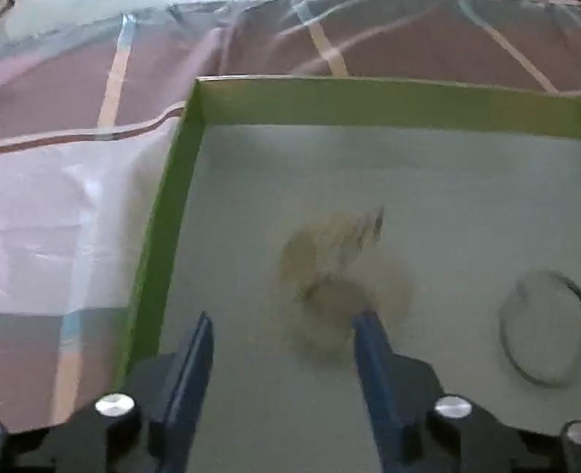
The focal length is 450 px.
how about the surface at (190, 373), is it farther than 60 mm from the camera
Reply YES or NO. YES.
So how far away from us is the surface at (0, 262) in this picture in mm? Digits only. 247
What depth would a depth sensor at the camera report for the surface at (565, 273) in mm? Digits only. 239
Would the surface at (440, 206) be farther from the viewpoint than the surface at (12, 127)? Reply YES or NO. NO.
